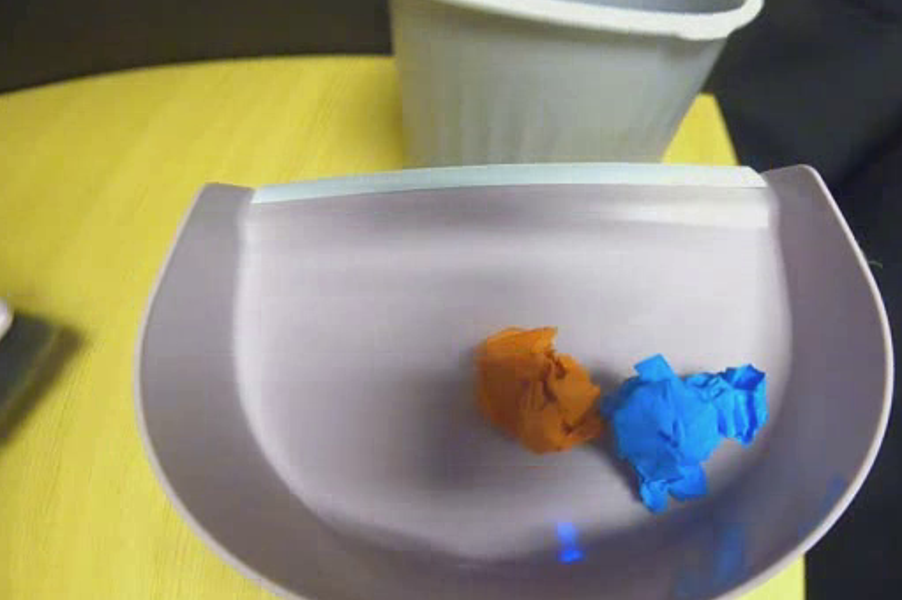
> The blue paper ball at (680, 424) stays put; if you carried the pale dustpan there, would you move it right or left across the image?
right
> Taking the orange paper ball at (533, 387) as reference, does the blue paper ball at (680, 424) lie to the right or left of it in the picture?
right
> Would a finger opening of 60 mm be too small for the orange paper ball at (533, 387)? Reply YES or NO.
NO
